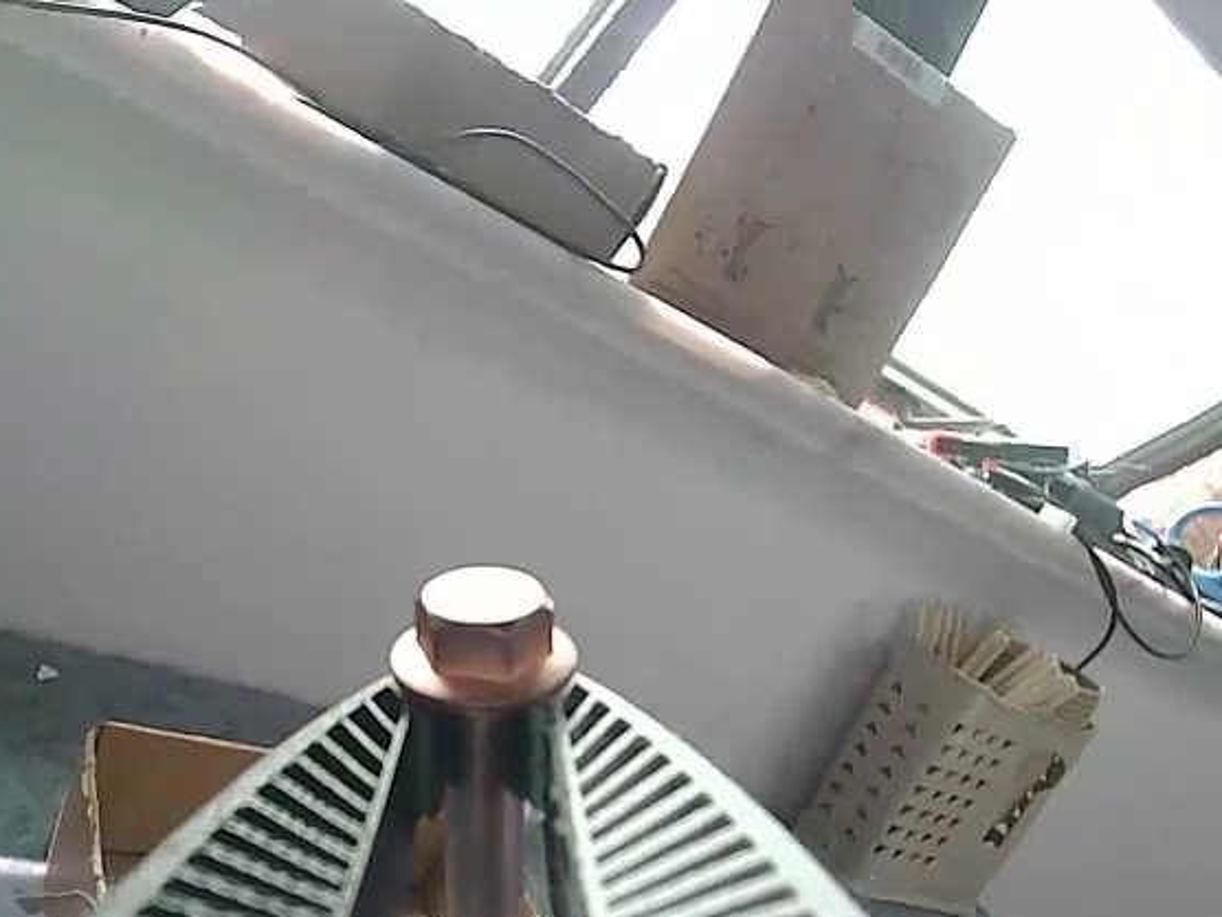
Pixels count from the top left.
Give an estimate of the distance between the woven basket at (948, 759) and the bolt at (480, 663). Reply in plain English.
Approximately 58.4 cm.
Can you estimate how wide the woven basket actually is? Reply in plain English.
Somewhere near 13.5 cm.
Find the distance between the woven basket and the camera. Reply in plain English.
Looks like 61.9 cm.
